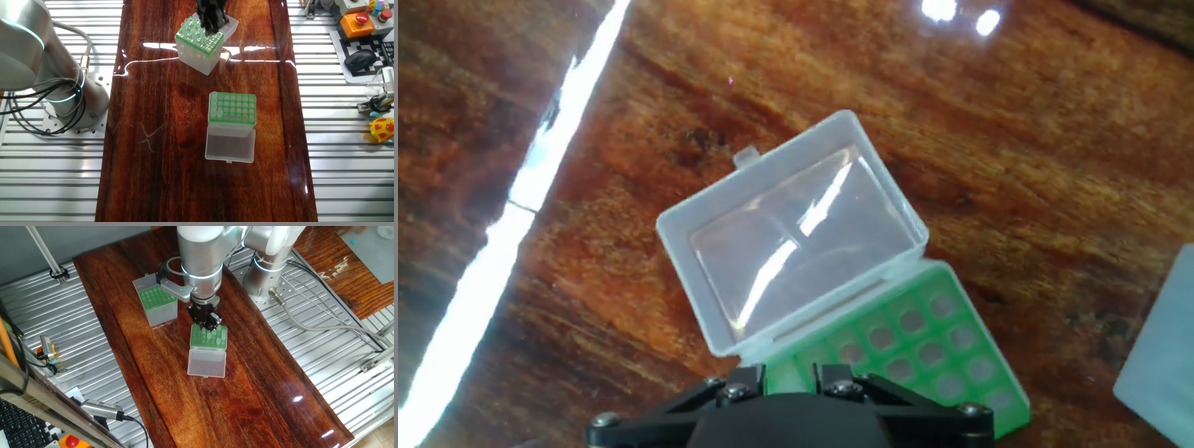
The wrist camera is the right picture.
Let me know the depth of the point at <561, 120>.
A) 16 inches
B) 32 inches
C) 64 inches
A) 16 inches
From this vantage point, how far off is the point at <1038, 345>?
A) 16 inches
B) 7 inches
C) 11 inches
A) 16 inches
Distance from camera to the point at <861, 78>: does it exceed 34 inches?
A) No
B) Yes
A) No
